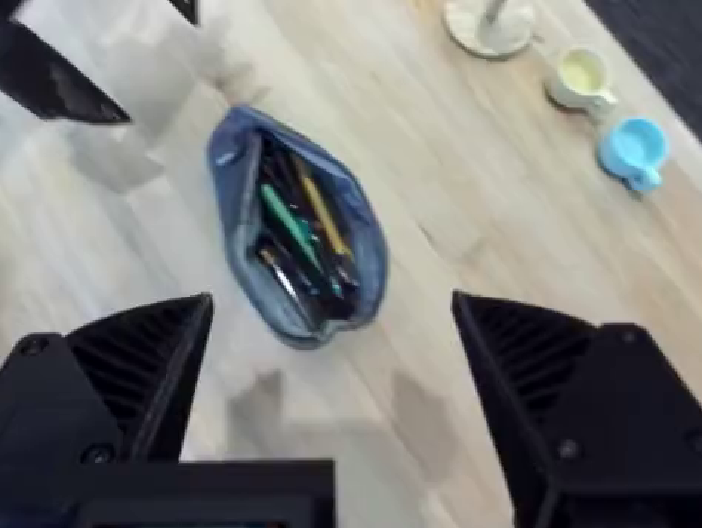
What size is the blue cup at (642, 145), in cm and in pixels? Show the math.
True size ~ 6.1 cm
Edges: (620, 177), (657, 126)
Size in the image = sqrt((657 - 620)**2 + (177 - 126)**2) = 63 px
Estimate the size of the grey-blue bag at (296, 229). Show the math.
True size ~ 21.8 cm
Edges: (236, 107), (346, 329)
Size in the image = sqrt((346 - 236)**2 + (329 - 107)**2) = 248 px
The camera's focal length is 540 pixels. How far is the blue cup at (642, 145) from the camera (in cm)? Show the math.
Distance from the camera = focal length * true size / size in the image = 540 * 6.1 / 63 = 52.3 cm
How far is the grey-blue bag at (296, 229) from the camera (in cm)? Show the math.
Distance from the camera = focal length * true size / size in the image = 540 * 21.8 / 248 = 47.5 cm
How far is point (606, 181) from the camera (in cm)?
56.5
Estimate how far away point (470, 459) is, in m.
0.493
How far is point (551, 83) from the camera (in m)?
0.563
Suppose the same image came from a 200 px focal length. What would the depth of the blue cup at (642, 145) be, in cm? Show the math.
Distance from the camera = focal length * true size / size in the image = 200 * 6.1 / 63 = 19.4 cm
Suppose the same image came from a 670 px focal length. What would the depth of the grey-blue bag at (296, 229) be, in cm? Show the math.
Distance from the camera = focal length * true size / size in the image = 670 * 21.8 / 248 = 58.9 cm
